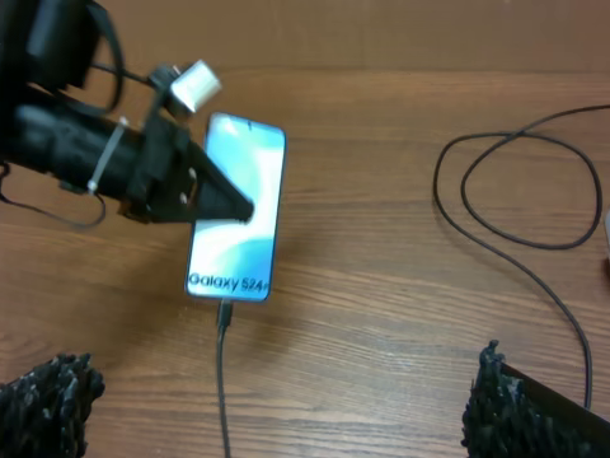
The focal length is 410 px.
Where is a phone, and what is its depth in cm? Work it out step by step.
Pixel: (233, 243)
Edge pixels: (226, 298), (248, 119)
Apparent size = √((248 − 226)² + (298 − 119)²) = 180 px
Real size ≈ 15.5 cm
Distance = focal length × real size / apparent size = 410 × 15.5 / 180 = 35.3 cm
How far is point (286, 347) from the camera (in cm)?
48.1
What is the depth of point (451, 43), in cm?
62.5
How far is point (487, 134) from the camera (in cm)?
58.4
